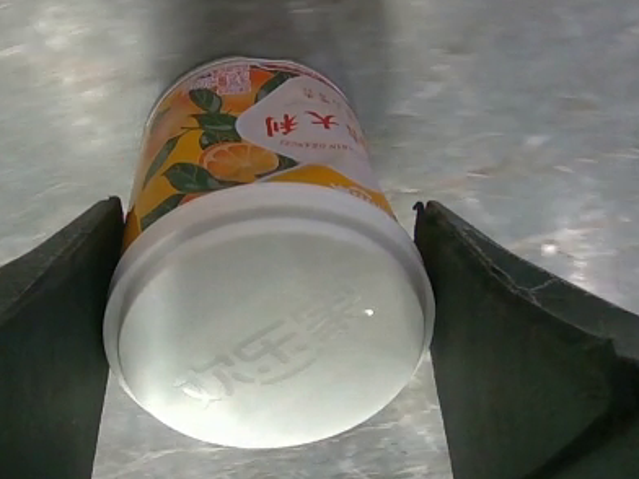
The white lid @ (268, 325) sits 11.7 centimetres from the camera.
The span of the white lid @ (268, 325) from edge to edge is 6.2 centimetres.
